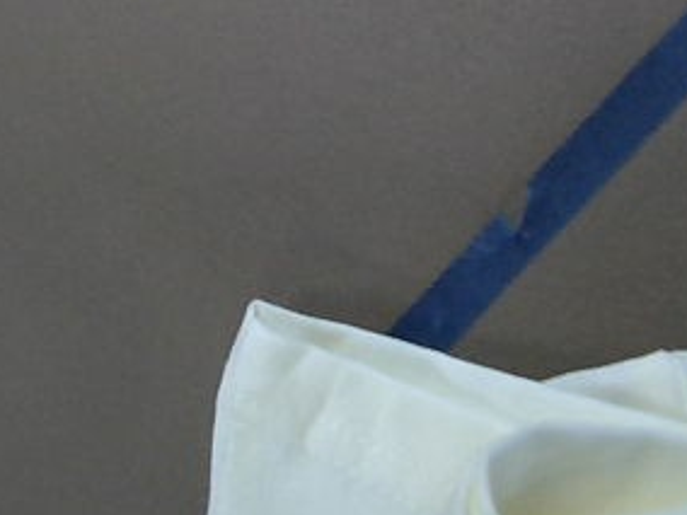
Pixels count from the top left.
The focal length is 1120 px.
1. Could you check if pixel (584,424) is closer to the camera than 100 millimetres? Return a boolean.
False
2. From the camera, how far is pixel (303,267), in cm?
Approximately 21.0 centimetres
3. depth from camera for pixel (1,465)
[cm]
Approximately 22.9 centimetres
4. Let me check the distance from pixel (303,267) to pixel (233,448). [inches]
Approximately 1.4 inches
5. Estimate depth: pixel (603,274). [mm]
Approximately 193 millimetres
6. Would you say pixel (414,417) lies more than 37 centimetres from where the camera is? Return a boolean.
False
